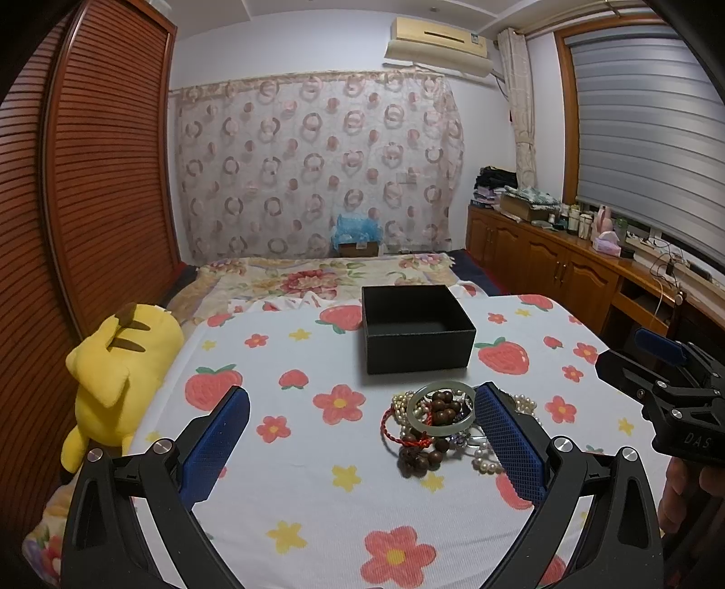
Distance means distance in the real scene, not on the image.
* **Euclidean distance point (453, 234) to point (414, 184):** 0.6m
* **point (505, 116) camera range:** 1.8m
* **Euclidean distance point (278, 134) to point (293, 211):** 0.6m
